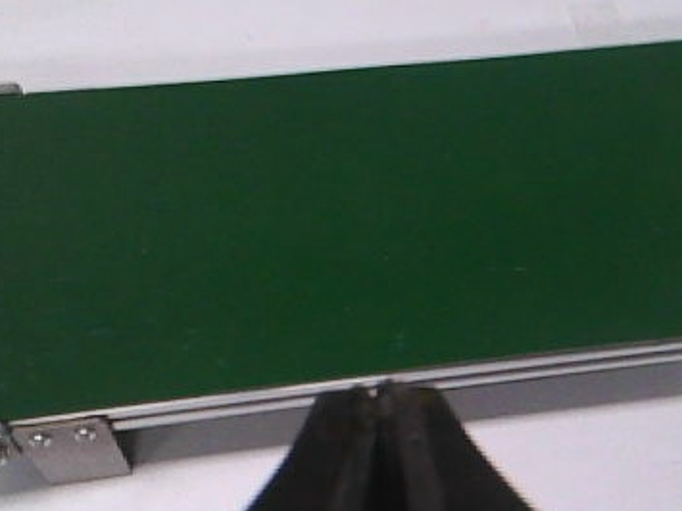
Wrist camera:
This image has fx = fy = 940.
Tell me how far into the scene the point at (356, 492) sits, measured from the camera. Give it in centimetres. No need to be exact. Approx. 9 centimetres.
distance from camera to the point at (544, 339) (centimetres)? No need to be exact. Approx. 36 centimetres.
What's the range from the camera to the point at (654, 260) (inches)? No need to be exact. Approx. 15 inches.
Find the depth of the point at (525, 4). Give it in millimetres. Approx. 543 millimetres.
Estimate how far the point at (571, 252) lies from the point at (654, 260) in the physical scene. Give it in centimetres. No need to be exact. Approx. 3 centimetres.
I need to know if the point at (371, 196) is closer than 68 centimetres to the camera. Yep.
